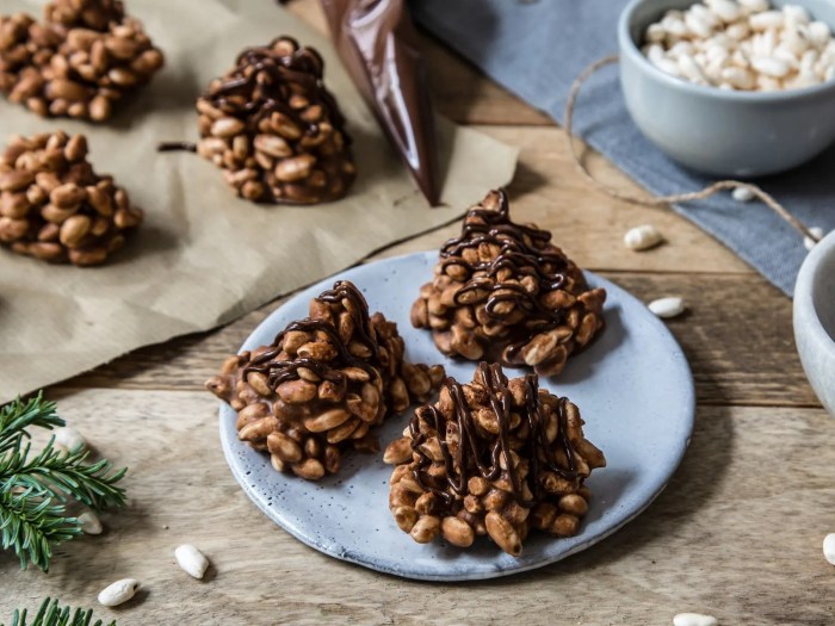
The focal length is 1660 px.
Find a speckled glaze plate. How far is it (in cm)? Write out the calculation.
Position in the image: (597, 380)
Edge pixels: (242, 484), (693, 398)
Apparent span = √((693 − 242)² + (484 − 398)²) = 459 px
Physical span ≈ 15.0 cm
Depth = focal length × physical span / apparent span = 1660 × 15.0 / 459 = 54.2 cm
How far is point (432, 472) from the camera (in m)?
0.513
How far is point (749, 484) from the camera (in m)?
0.547
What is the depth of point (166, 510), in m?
0.547
